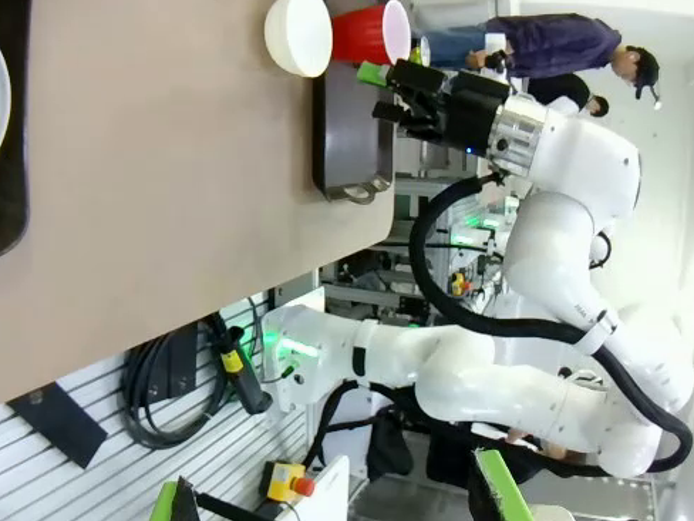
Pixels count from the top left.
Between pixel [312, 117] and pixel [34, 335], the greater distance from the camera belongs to pixel [312, 117].
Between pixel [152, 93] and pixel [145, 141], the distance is 51 mm.
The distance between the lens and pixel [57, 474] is 543 mm.
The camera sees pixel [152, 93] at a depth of 479 mm.
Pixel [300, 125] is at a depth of 767 mm.
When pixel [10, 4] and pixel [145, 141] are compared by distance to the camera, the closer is pixel [10, 4].
